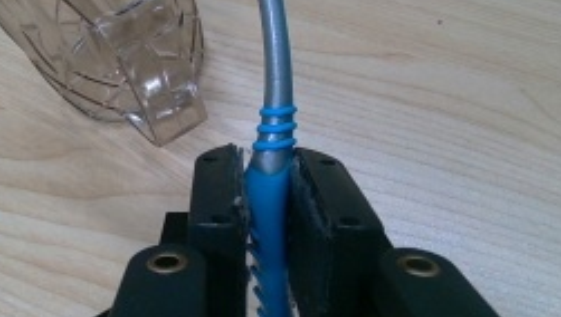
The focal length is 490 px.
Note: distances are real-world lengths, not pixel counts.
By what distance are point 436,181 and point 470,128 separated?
2.8cm

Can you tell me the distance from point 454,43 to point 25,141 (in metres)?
0.19

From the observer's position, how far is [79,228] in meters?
0.19

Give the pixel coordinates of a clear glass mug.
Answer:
(88, 3)

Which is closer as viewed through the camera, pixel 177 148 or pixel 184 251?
pixel 184 251

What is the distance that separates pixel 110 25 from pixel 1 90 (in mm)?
109

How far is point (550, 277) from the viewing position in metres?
0.17

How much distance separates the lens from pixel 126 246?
0.18 m

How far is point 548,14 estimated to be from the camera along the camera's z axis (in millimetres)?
224

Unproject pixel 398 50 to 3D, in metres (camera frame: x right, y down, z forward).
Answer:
(0.050, -0.047, 0.219)

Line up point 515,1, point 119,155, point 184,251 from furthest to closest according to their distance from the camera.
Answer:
point 515,1
point 119,155
point 184,251

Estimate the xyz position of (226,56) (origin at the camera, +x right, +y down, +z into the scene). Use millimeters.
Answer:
(-25, -46, 223)

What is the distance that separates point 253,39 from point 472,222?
12.1 centimetres

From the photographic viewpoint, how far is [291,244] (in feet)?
0.32

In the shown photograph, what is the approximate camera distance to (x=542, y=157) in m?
0.19

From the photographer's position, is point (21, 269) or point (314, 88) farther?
point (314, 88)

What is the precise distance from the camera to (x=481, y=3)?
0.23 metres

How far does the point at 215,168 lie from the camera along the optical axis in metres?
0.10
